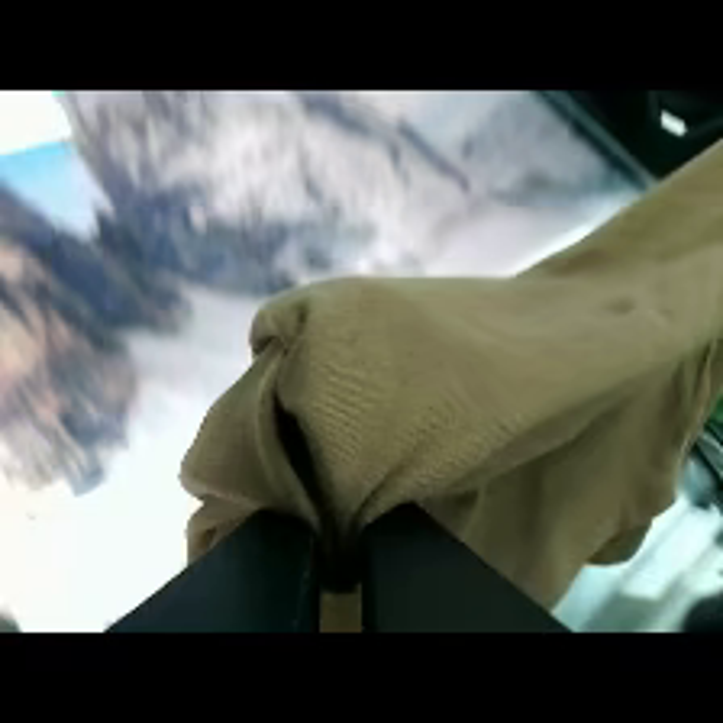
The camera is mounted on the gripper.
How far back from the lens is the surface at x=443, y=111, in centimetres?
105 centimetres or so.
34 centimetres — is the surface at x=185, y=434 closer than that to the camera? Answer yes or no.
no
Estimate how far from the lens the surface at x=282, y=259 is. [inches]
33 inches or so.
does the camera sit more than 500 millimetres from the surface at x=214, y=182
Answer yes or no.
yes
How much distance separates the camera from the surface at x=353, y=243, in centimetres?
Looks like 88 centimetres.
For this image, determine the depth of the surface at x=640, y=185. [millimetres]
Approximately 1113 millimetres.
